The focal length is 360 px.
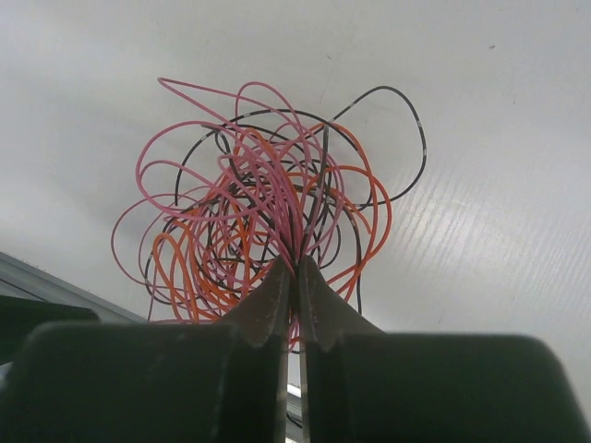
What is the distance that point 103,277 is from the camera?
0.927 ft

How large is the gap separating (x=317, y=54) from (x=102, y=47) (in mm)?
159

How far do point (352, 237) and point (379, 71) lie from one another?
11.3 centimetres

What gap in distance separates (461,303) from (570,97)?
14.5cm

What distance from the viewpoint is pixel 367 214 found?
248 millimetres

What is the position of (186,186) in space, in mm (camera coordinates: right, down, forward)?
(-79, -24, 266)

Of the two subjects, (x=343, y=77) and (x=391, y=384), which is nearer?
(x=391, y=384)

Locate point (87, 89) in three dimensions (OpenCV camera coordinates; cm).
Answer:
(-15.5, -9.8, 27.1)

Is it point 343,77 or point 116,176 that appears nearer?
point 343,77

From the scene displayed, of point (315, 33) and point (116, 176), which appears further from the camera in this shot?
point (116, 176)

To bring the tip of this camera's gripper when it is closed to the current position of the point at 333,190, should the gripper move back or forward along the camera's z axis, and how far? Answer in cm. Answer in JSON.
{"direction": "forward", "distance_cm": 9.7}

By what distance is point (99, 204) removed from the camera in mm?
278

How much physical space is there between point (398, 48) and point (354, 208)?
10.8 centimetres

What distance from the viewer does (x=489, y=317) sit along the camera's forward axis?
0.781 ft

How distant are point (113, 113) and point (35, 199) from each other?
0.314 feet

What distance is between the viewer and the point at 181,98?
0.26 metres

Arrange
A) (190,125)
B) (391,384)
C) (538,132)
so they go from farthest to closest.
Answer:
(190,125)
(538,132)
(391,384)

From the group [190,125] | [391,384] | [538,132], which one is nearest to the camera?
[391,384]

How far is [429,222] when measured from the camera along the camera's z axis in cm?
24.1

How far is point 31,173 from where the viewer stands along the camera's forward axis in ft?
0.93

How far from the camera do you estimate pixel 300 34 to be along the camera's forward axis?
0.25 m

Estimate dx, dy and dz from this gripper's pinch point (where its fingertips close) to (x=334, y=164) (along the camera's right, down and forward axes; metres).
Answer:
(0.029, -0.055, 0.097)

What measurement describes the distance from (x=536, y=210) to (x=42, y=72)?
0.36m

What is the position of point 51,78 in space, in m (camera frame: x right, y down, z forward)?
(-0.184, -0.106, 0.274)

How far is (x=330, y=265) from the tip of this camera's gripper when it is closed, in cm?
11.0

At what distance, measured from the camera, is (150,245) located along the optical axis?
0.27m

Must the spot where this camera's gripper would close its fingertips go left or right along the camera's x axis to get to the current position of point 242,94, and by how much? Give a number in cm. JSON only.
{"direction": "left", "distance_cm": 3.5}
